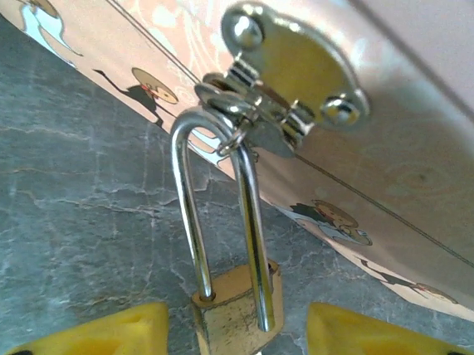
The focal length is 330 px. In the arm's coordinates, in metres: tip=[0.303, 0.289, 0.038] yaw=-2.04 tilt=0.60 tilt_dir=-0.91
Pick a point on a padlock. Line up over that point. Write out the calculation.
Padlock: pixel (237, 306)
Spot straight below the gripper: (239, 318)
Gap right in the picture ≈ -0.001 m
Gap up in the picture ≈ 0.004 m
Picture right, in the arm's axes = (cos(yaw), sin(yaw)) = (cos(-2.04), sin(-2.04)) = (-0.452, -0.892)
Picture up, in the arm's axes = (-sin(yaw), cos(yaw)) = (0.892, -0.452)
Move = gap right × picture right + gap up × picture up = -0.001 × (-0.452, -0.892) + 0.004 × (0.892, -0.452) = (0.004, -0.001) m
Goal = tip + move = (0.303, 0.289) + (0.004, -0.001) = (0.307, 0.288) m
Length of the move = √(0.004² + (-0.001)²) = 0.004 m
Lined up to begin with (within 0.02 m)? 0.004 < 0.02, so yes
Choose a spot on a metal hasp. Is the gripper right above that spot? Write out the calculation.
Metal hasp: pixel (210, 119)
Spot straight below the gripper: (239, 318)
Gap right in the picture ≈ -0.016 m
Gap up in the picture ≈ 0.047 m
Picture right, in the arm's axes = (cos(yaw), sin(yaw)) = (cos(-2.04), sin(-2.04)) = (-0.452, -0.892)
Picture up, in the arm's axes = (-sin(yaw), cos(yaw)) = (0.892, -0.452)
Move = gap right × picture right + gap up × picture up = -0.016 × (-0.452, -0.892) + 0.047 × (0.892, -0.452) = (0.049, -0.007) m
Goal = tip + move = (0.303, 0.289) + (0.049, -0.007) = (0.352, 0.282) m
Length of the move = √(0.049² + (-0.007)²) = 0.049 m
Lined up (within 0.02 m)? 0.049 ≥ 0.02, so no
